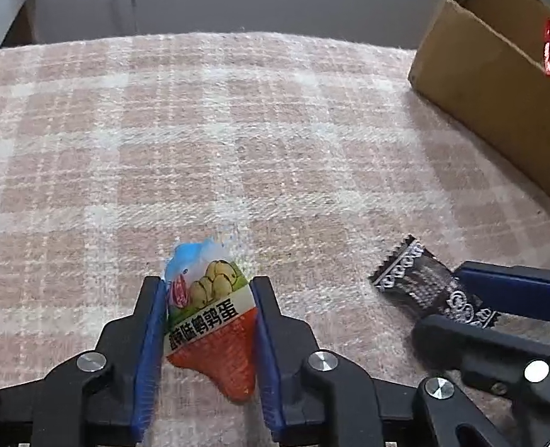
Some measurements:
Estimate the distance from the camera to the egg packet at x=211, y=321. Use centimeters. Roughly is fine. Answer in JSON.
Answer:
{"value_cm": 11}
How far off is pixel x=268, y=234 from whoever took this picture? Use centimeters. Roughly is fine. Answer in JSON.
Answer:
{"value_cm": 14}
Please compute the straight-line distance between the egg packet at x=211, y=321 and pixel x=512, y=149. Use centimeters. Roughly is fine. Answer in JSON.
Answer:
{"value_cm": 19}
